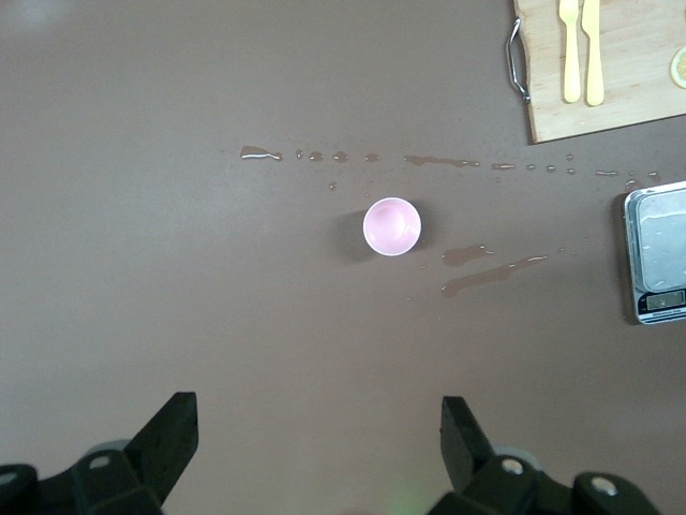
When the silver scale at pixel (654, 209) is moved to the pink cup, does it go right or left in the photo?

left

Is the 3.9 centimetres opening of the gripper too small for the pink cup? Yes or no?

yes

